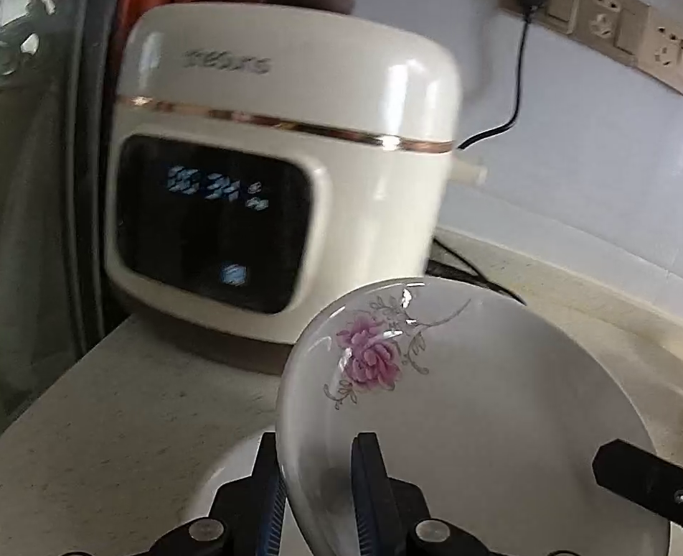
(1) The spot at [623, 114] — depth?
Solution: I'd estimate 411 mm.
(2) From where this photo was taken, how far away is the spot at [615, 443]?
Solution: Looks like 144 mm.
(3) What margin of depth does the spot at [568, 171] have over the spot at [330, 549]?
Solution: It's 363 mm deeper.
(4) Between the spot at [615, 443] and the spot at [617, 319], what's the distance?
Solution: I'd say 415 mm.
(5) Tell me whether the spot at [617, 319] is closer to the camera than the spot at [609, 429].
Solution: No.
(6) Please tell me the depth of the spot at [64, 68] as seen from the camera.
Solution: Somewhere near 352 mm.
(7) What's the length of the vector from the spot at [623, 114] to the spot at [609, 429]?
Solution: It comes to 414 mm.
